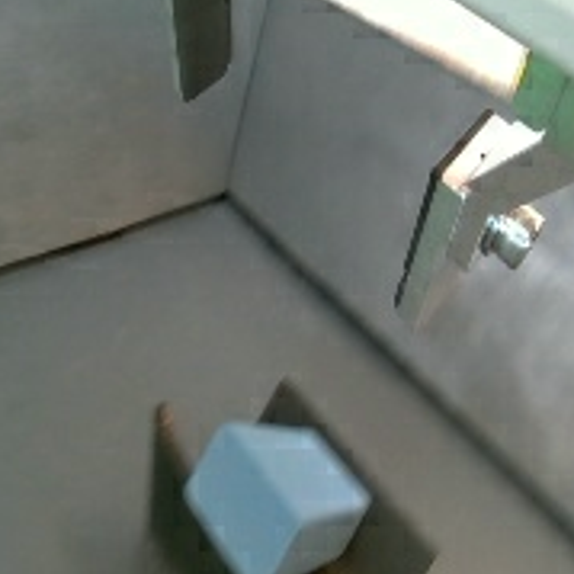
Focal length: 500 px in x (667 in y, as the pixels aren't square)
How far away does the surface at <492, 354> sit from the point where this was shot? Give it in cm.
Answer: The camera is 39.4 cm from the surface at <492, 354>.
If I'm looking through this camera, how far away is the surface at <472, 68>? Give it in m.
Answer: Depth: 0.539 m.
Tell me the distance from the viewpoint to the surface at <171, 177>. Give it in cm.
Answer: Maybe 48.5 cm.
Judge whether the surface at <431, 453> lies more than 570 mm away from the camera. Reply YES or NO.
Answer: NO
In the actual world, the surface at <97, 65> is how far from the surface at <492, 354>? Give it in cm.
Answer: They're about 38.3 cm apart.
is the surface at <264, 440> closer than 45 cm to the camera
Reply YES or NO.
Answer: YES
